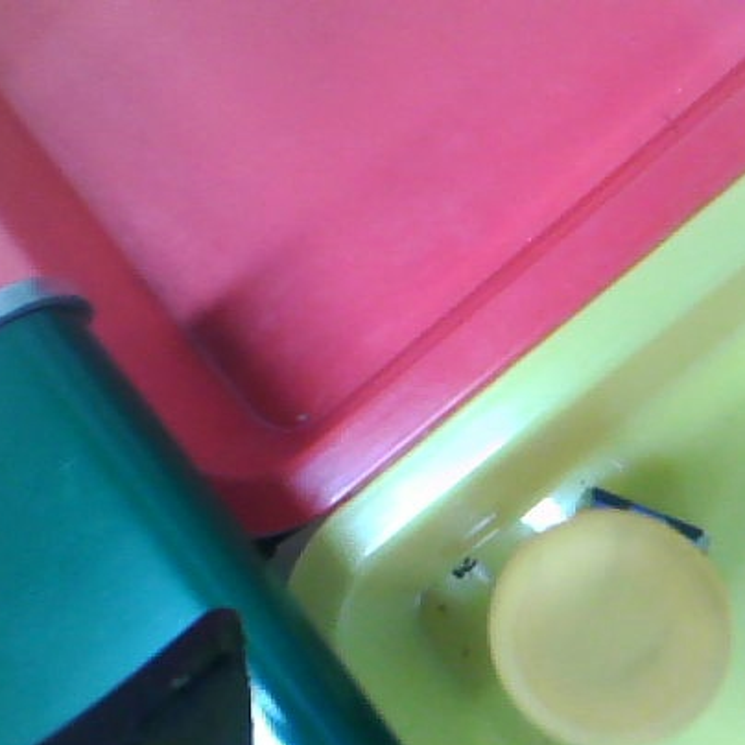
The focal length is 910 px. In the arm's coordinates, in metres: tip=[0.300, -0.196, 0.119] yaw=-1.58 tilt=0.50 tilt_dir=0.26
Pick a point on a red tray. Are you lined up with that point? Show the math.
Red tray: pixel (323, 211)
Going straight down, the gripper lands at: (542, 644)
Gap right in the picture ≈ -0.060 m
Gap up in the picture ≈ 0.098 m
Picture right, in the arm's axes = (cos(yaw), sin(yaw)) = (cos(-1.58), sin(-1.58)) = (-0.009, -1.000)
Picture up, in the arm's axes = (-sin(yaw), cos(yaw)) = (1.000, -0.009)
Move = gap right × picture right + gap up × picture up = -0.060 × (-0.009, -1.000) + 0.098 × (1.000, -0.009) = (0.099, 0.059) m
New position = tip + move = (0.300, -0.196) + (0.099, 0.059) = (0.399, -0.137) m
Length of the move = √(0.099² + 0.059²) = 0.115 m
Lined up (within 0.02 m)? 0.115 ≥ 0.02, so no
